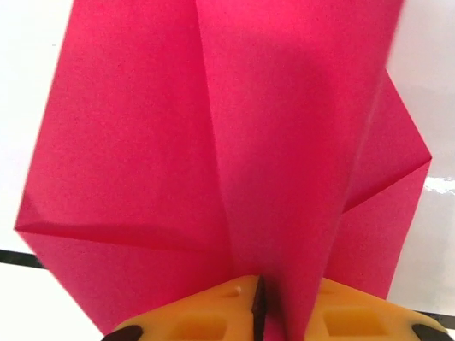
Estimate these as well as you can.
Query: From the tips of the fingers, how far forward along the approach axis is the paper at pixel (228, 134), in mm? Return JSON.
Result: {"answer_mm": 13}
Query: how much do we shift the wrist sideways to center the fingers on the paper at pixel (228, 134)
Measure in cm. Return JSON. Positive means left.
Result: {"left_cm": 1.2}
